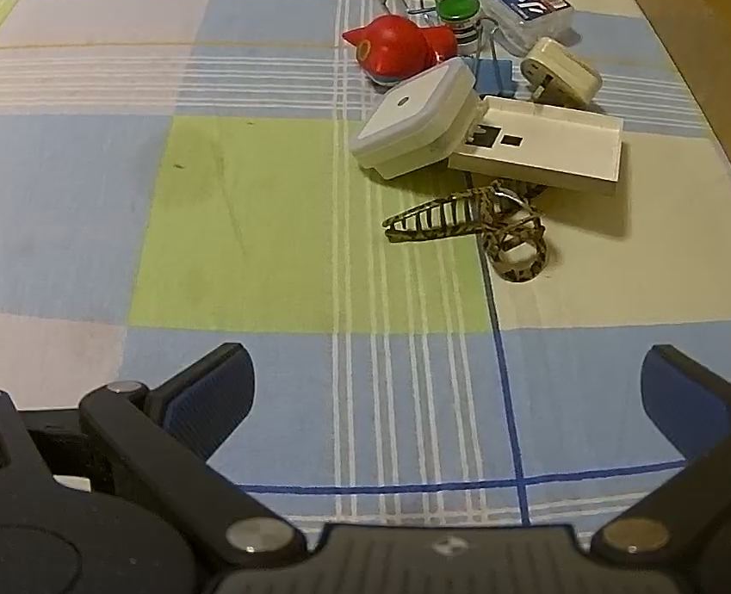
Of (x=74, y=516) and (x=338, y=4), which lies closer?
(x=74, y=516)

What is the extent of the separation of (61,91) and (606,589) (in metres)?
0.428

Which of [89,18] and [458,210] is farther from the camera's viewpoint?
[89,18]

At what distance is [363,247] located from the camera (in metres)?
0.325

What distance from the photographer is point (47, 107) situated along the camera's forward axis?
37.2 centimetres

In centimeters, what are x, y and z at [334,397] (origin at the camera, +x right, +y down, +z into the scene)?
(-1.4, 4.4, 28.0)

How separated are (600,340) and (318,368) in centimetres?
13.4

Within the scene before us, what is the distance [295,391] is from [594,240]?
0.577 ft

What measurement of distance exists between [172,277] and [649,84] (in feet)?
1.124

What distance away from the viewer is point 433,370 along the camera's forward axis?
0.946 feet

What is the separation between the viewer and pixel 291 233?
0.328 m

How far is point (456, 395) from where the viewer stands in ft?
0.924

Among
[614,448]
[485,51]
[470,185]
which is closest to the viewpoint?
[614,448]

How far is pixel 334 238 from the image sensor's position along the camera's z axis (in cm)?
32.7

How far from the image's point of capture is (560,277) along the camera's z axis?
31.6 cm

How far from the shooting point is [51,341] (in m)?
0.286

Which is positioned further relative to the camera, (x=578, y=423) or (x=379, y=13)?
(x=379, y=13)

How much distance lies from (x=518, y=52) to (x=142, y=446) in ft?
1.343

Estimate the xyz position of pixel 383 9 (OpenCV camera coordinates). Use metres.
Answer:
(0.010, -0.213, 0.446)

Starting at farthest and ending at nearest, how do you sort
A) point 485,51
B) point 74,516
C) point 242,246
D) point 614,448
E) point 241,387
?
point 485,51
point 242,246
point 614,448
point 241,387
point 74,516

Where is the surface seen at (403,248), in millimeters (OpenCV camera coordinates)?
(19, -25, 326)

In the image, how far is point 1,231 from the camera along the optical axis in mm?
319

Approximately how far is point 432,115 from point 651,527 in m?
0.264
